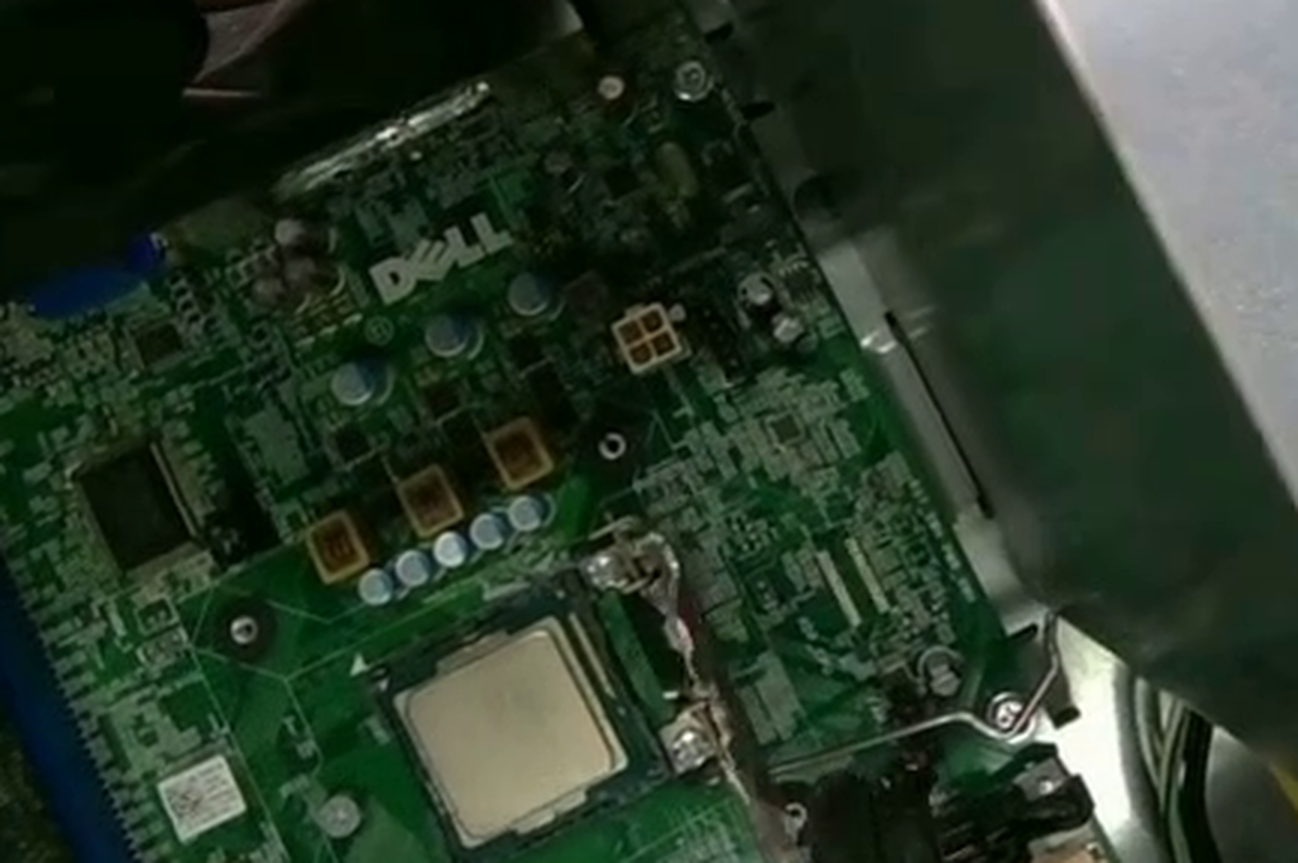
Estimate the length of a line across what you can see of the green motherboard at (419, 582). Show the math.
Physical span: about 15.8 cm
Endpoints: (89, 747), (862, 361)
Span in pixels = sqrt((862 - 89)^2 + (747 - 361)^2) = 864 px
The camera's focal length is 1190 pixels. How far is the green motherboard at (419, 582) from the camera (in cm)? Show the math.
Depth = focal length * physical span / span in pixels = 1190 * 15.8 / 864 = 21.8 cm
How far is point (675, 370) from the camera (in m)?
0.222
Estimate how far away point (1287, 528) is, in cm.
8.6
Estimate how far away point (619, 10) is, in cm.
21.5
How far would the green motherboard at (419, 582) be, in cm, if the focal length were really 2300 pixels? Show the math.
Depth = focal length * physical span / span in pixels = 2300 * 15.8 / 864 = 42.1 cm
